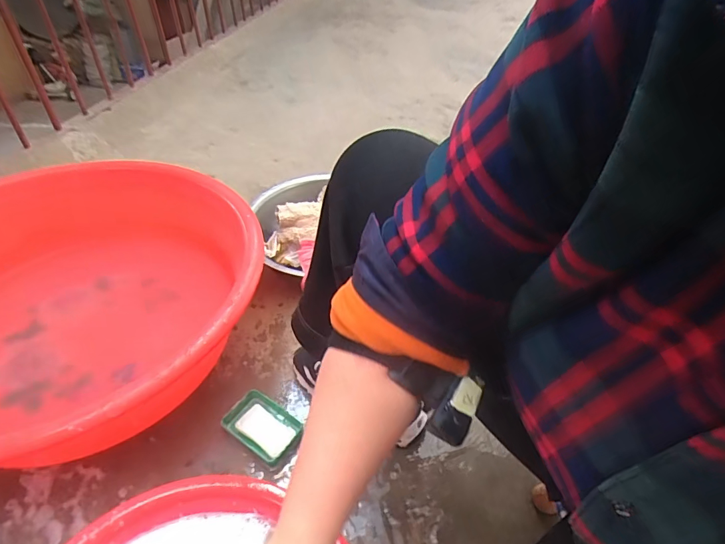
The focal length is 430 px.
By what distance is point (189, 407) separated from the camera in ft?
2.311

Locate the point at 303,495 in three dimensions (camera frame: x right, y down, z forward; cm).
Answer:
(-4.2, 15.8, 30.1)

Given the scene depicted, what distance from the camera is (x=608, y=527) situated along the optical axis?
21.5 cm

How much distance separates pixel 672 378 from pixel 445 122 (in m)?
1.622

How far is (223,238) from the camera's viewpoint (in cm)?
84.6

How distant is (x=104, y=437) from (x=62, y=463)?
0.212 feet

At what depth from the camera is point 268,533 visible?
0.504m

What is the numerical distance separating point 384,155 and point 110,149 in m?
1.194

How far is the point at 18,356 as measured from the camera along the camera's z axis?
749mm

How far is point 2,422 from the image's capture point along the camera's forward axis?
0.696 metres

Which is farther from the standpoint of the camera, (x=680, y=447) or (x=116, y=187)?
(x=116, y=187)

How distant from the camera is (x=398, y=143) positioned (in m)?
0.447

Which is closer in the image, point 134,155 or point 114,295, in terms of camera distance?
point 114,295

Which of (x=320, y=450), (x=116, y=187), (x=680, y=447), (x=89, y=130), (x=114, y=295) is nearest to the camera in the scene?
(x=680, y=447)

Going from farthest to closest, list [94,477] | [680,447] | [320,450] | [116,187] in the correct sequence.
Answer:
[116,187] → [94,477] → [320,450] → [680,447]

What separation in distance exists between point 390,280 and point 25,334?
0.807 metres

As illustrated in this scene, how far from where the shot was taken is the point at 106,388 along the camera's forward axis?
0.714 metres

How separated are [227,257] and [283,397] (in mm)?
286

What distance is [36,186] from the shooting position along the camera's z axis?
0.889 meters

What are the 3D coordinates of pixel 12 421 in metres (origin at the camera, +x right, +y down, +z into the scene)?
(-0.571, 0.244, 0.694)

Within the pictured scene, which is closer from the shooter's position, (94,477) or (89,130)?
(94,477)

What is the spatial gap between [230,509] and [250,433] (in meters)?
0.150

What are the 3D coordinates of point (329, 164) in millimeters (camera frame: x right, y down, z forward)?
(-110, -358, 1418)
